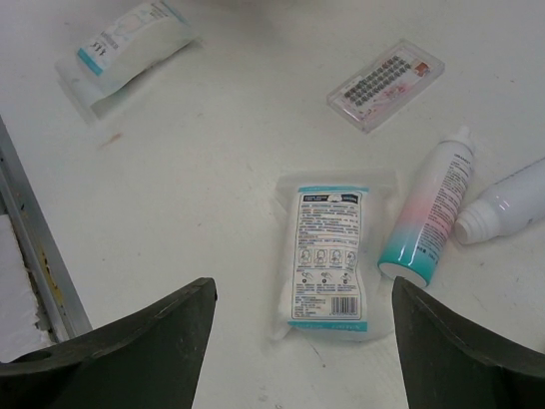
Claim one: the sachet at (324, 259) sits left of the teal-ended tube. Claim two: the sachet at (324, 259) sits right of the teal-ended tube. Which claim is true, the first claim or the second claim?
The first claim
Poking the sachet at (324, 259) so it drifts toward the teal-ended tube: right or left side, as the camera sees it?
Left
